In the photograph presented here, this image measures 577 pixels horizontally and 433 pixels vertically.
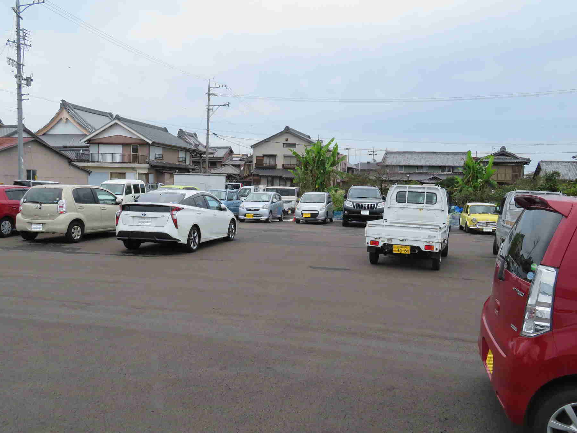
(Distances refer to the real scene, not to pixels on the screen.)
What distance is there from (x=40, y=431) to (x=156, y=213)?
8.25 metres

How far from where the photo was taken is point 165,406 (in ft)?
11.8

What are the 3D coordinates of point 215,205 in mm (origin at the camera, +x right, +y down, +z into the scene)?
(-2100, -302, 13632)

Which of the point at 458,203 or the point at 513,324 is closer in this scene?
the point at 513,324

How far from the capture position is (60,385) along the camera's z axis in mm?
3901

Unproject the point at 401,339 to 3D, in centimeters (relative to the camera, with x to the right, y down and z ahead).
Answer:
(129, 140, 544)

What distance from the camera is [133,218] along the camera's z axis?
11.2 meters

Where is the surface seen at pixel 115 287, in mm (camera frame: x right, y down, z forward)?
(-2820, 1156, 7634)

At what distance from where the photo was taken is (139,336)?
205 inches

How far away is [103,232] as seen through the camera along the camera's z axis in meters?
14.6

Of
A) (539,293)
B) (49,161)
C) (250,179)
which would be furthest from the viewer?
(250,179)

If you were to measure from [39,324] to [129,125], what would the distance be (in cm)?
4230

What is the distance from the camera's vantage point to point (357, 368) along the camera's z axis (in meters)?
4.49

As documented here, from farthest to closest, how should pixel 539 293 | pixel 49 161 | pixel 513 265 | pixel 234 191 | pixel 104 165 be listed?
pixel 104 165
pixel 49 161
pixel 234 191
pixel 513 265
pixel 539 293

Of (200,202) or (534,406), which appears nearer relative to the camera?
(534,406)

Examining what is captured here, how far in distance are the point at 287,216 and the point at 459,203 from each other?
12490 millimetres

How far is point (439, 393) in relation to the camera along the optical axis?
4.03 metres

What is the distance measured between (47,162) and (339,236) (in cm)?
2445

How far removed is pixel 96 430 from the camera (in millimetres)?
3210

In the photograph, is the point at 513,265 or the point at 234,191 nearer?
the point at 513,265

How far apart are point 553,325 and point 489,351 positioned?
2.64 ft

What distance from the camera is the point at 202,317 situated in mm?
6031

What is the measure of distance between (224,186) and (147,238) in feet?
72.5
